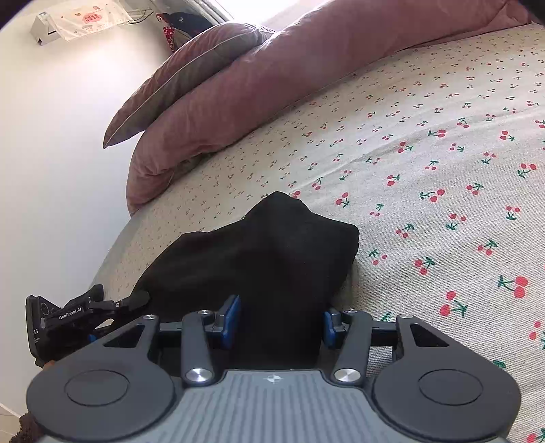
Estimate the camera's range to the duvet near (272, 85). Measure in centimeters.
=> 47.9 centimeters
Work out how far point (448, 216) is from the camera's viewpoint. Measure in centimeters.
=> 13.3 centimeters
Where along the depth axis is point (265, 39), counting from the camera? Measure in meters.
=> 0.499 meters
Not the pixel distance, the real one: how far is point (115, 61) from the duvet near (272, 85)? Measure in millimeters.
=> 1954 millimeters
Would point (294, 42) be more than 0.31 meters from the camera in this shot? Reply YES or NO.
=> YES
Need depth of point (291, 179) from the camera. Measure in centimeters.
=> 29.6 centimeters
